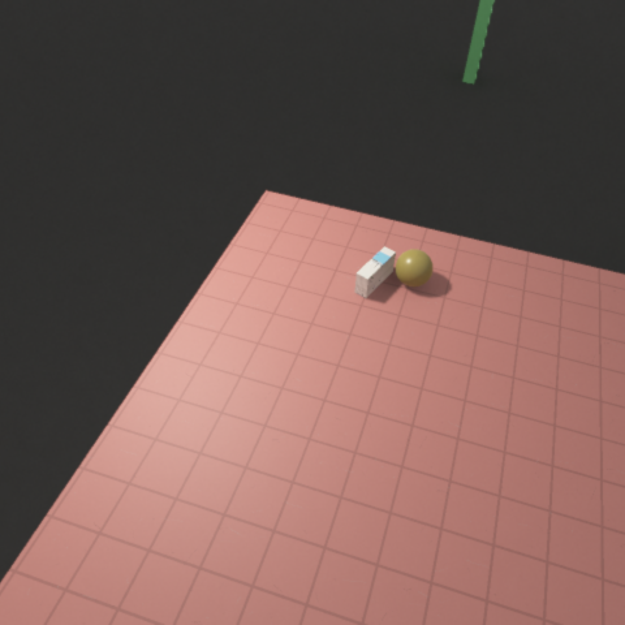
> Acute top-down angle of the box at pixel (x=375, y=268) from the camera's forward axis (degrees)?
about 38°
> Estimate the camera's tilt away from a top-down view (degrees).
about 41°
